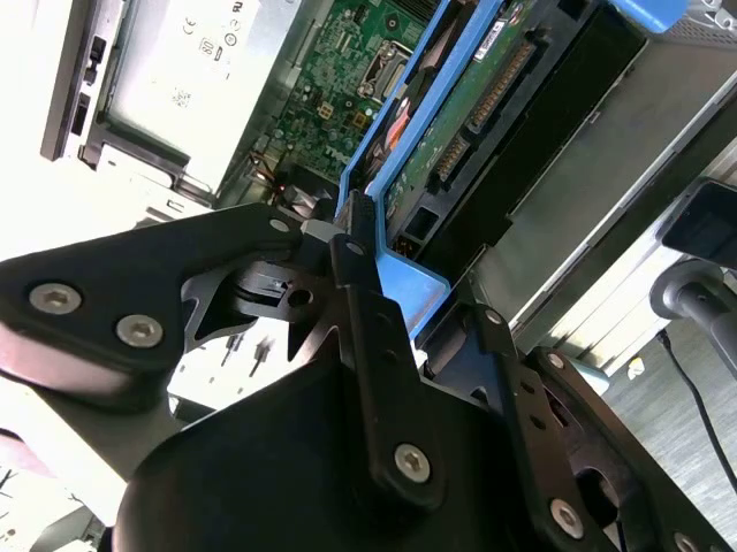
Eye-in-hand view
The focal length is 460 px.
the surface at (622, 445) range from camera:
9.5 centimetres.
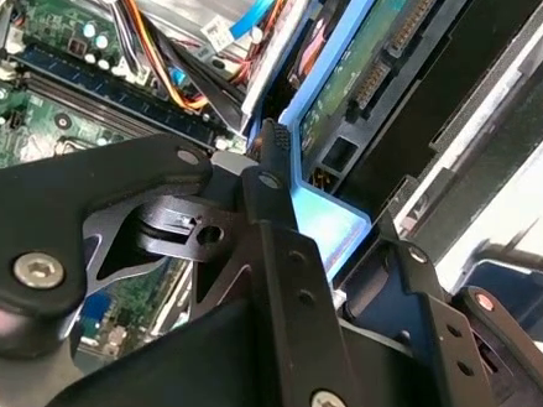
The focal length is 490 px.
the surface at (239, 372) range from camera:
7.0 centimetres.
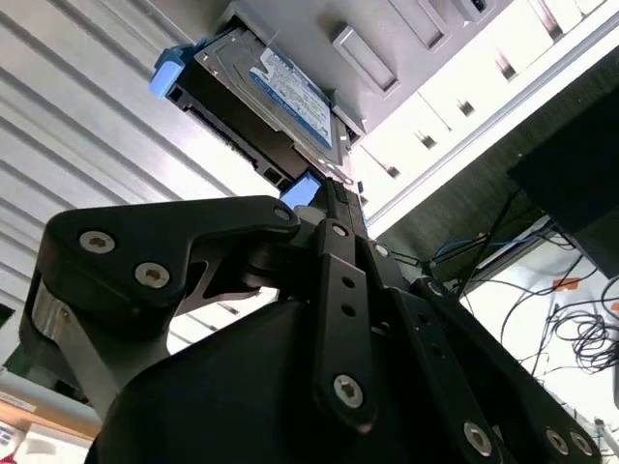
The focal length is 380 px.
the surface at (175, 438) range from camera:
5.2 centimetres.
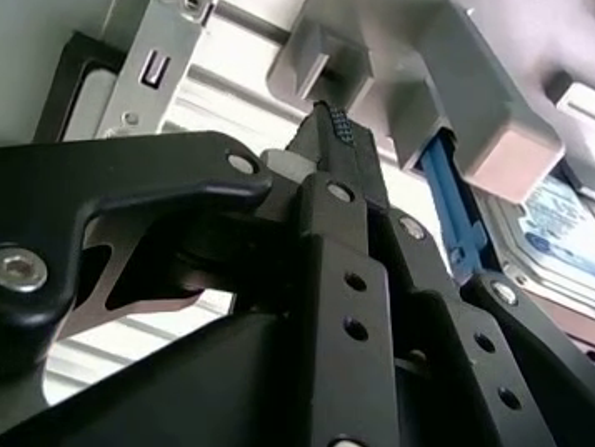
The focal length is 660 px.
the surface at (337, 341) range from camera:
8.1 centimetres.
